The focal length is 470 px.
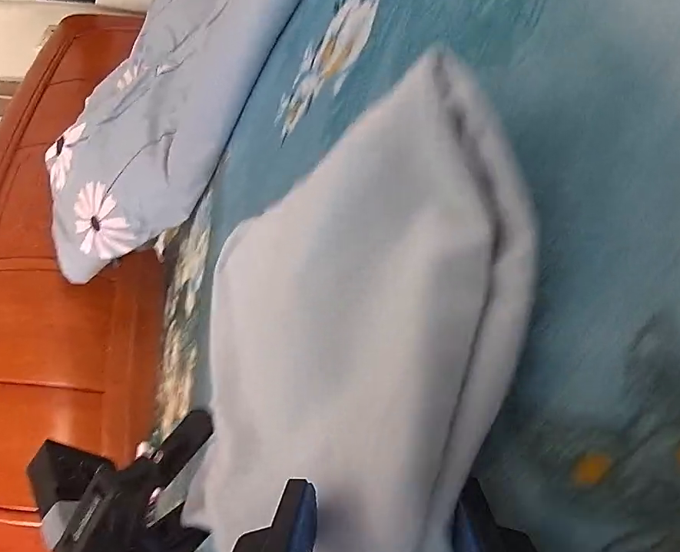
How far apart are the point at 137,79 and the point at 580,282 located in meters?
0.980

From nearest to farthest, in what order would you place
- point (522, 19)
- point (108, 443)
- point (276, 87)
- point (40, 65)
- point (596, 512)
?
point (596, 512) < point (522, 19) < point (276, 87) < point (108, 443) < point (40, 65)

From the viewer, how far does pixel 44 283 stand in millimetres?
936

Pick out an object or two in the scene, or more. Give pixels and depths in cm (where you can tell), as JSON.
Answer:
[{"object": "garment", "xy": [366, 305]}, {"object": "orange wooden headboard", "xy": [20, 320], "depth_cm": 88.3}]

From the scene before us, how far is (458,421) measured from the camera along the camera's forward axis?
109 millimetres

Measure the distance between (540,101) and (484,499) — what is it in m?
0.110

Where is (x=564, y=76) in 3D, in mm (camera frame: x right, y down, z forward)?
(60, -60, 115)

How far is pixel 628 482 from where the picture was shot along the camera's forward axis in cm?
7.4

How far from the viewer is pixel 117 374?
0.938m

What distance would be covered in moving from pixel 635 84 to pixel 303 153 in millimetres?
265

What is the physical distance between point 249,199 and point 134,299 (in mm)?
686

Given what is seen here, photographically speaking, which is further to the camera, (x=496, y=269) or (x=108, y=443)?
(x=108, y=443)

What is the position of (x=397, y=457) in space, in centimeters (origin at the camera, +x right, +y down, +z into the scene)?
(1.4, 4.4, 11.0)

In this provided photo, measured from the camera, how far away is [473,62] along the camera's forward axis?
158 millimetres

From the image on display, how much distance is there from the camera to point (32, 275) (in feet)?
3.066

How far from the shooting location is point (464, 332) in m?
0.112

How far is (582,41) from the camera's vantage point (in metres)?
0.110

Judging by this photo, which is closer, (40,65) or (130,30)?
(40,65)
